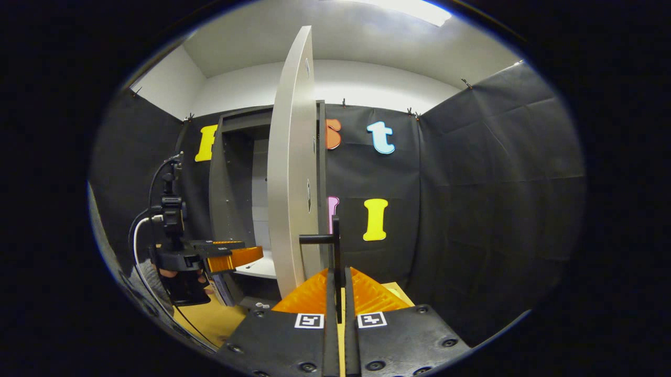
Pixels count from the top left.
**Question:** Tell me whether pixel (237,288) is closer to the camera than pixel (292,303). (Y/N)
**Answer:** N.

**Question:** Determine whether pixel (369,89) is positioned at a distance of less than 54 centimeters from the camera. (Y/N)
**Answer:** N.

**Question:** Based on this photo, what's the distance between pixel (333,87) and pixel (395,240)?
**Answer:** Approximately 149.1 centimeters.

